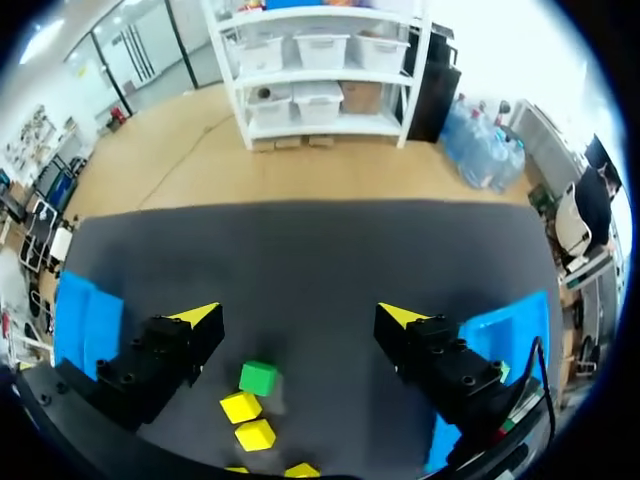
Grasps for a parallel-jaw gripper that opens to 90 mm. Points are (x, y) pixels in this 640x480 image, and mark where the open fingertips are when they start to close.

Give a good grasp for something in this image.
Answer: [[239, 369], [286, 382]]

